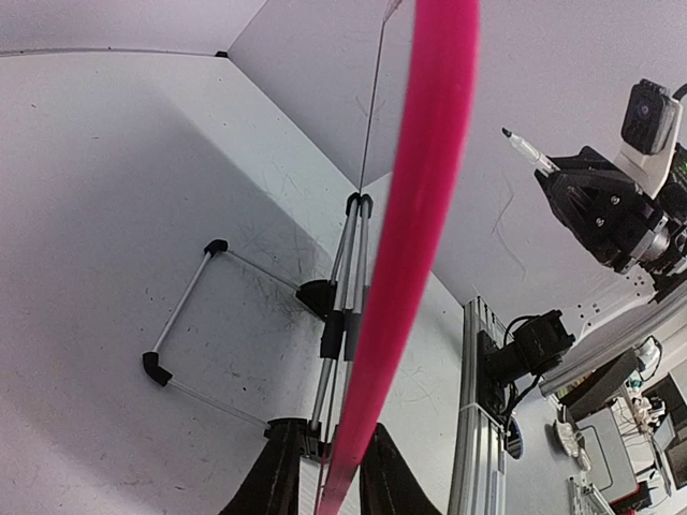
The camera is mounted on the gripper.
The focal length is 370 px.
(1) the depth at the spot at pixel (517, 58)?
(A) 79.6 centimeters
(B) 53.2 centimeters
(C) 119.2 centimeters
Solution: B
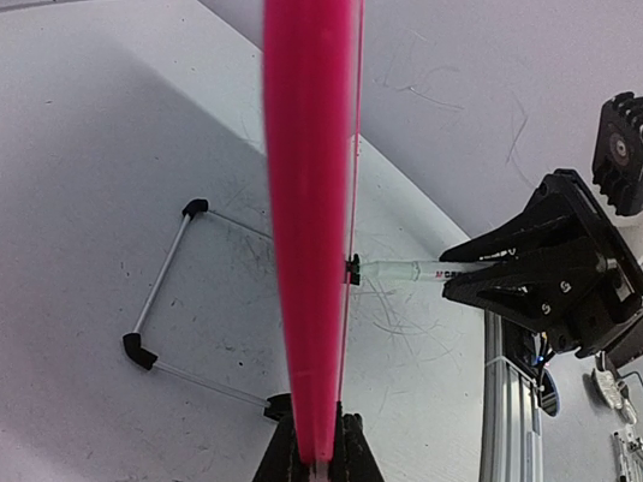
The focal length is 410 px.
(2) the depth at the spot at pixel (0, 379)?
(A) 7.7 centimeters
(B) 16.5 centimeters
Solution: B
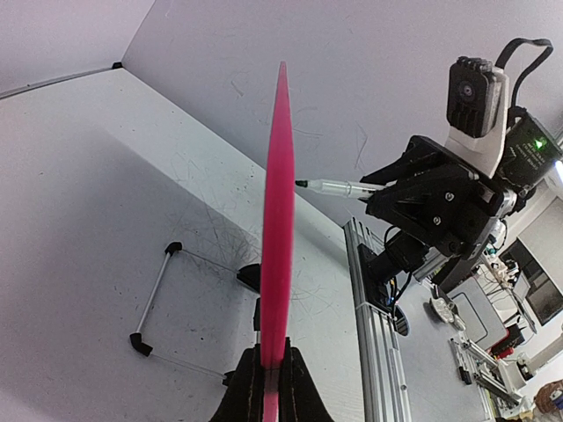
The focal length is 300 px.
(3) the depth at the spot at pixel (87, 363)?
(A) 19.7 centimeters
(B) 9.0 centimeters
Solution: A
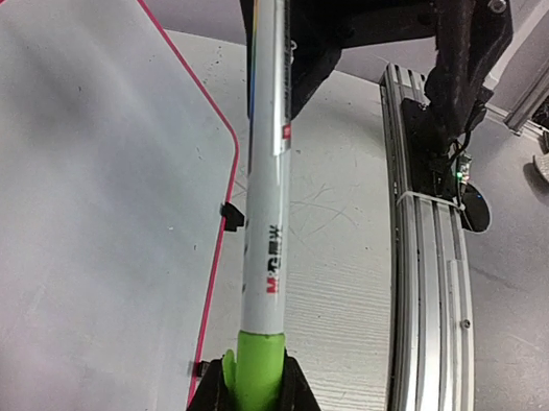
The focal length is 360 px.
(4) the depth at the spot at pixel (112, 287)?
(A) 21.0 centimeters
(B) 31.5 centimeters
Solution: A
